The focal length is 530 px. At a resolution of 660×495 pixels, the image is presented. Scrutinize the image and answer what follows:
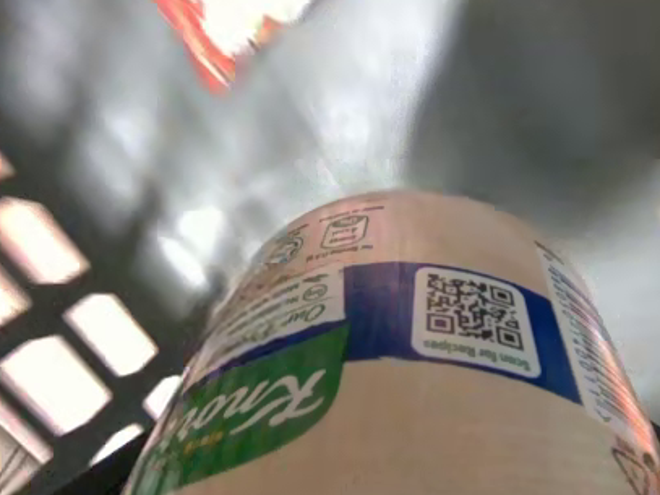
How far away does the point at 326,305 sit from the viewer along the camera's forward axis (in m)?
0.070

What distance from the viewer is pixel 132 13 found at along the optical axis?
0.511 ft

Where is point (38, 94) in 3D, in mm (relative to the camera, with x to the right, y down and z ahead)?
(-88, -46, 170)

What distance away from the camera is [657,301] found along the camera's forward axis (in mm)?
149

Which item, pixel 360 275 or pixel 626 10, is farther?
pixel 626 10

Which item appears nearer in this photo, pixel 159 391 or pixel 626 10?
pixel 626 10

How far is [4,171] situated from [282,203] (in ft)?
0.265

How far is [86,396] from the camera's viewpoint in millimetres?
159

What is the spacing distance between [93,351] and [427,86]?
0.410ft

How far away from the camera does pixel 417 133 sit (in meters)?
0.149

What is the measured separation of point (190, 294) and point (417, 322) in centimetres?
13.9

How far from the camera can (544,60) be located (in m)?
0.132

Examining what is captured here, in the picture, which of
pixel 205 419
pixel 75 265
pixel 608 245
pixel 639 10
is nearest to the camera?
pixel 205 419

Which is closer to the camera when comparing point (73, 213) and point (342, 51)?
point (342, 51)

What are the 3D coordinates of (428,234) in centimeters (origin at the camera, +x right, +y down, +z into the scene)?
(1.5, -0.2, 7.9)

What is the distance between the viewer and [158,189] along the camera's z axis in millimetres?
178

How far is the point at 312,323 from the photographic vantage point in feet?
0.222

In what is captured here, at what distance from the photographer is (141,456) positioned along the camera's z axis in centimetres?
7.3

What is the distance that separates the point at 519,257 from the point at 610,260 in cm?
8.8

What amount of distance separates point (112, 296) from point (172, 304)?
20mm

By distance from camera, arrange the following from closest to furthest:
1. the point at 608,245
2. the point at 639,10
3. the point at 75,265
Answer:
the point at 639,10 < the point at 608,245 < the point at 75,265

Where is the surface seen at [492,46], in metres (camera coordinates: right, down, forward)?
(0.043, -0.053, 0.134)

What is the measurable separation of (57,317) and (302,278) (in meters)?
0.114
